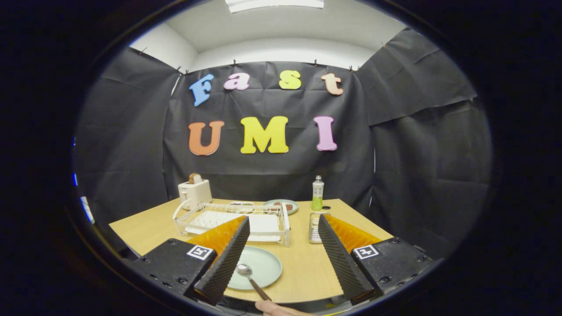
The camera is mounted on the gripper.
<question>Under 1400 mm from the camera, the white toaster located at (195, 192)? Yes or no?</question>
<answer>yes</answer>
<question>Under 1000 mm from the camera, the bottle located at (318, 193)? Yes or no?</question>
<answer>yes</answer>
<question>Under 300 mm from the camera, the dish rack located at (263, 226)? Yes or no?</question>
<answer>no</answer>
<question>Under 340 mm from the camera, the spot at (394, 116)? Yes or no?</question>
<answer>no</answer>
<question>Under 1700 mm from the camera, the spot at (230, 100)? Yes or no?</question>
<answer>yes</answer>
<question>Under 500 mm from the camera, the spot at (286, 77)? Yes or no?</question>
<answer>no</answer>
